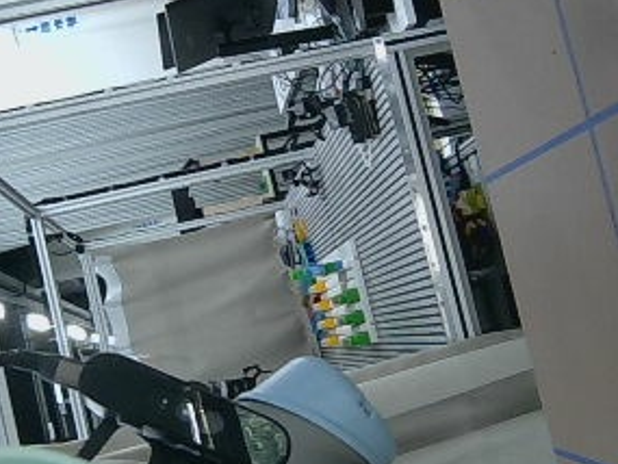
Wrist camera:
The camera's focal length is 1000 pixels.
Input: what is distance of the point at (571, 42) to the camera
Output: The scene depth at the point at (571, 42) is 1.08 meters.
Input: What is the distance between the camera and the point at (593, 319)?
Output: The z-distance from the camera to the point at (593, 319) is 1.19 meters.
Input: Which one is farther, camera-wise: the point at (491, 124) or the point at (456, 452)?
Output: Between the point at (491, 124) and the point at (456, 452), the one lying at greater depth is the point at (456, 452).
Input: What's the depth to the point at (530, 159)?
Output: Measured from the camera, the point at (530, 159) is 1.28 meters away.
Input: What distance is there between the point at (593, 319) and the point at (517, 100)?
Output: Going straight from the point at (593, 319) to the point at (517, 100) covers 0.29 meters.
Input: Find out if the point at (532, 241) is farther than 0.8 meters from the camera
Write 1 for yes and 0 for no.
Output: 1
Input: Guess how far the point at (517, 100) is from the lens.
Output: From the lens, the point at (517, 100) is about 1.28 meters away.
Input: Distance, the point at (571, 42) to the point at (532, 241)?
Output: In the real scene, the point at (571, 42) and the point at (532, 241) are separated by 0.34 meters, point to point.
